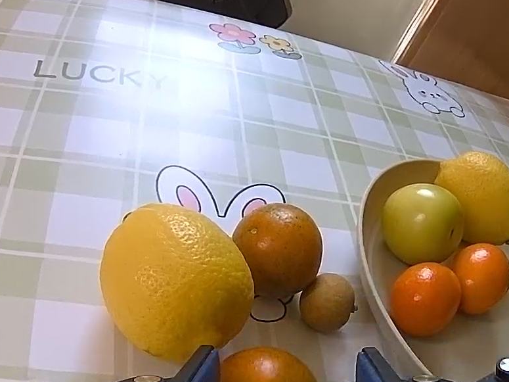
(1) How much distance lies between the lemon seen at (173, 276) and the orange seen at (425, 294), point to point? Answer in centimetres. No need to be exact.
Solution: 12
(2) Could a parallel gripper set to 3cm close around the lemon seen at (173, 276)? Answer yes or no.
Solution: No
(3) What is the depth value of the orange seen at (425, 294)? Answer in centimetres. No need to be exact.
Solution: 23
